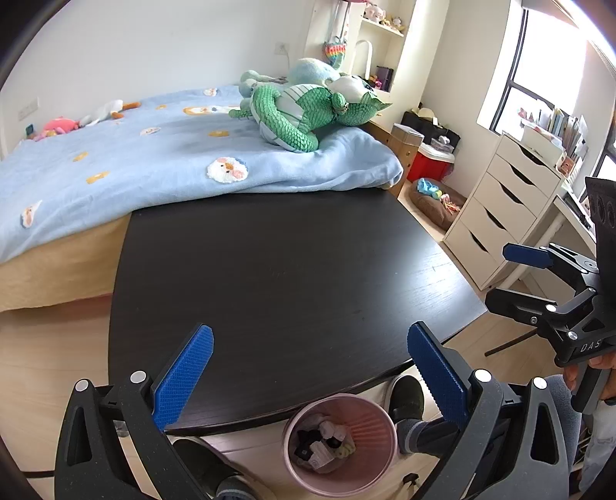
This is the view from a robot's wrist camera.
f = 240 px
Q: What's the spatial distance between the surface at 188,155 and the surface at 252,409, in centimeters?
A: 53.0 centimeters
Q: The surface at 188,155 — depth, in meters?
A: 0.466 meters
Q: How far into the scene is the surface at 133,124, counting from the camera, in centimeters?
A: 65.6 centimeters
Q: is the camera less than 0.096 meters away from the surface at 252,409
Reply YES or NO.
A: NO
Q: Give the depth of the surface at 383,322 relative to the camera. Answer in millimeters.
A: 303 millimeters
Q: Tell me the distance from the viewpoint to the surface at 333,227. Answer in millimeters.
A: 421 millimeters
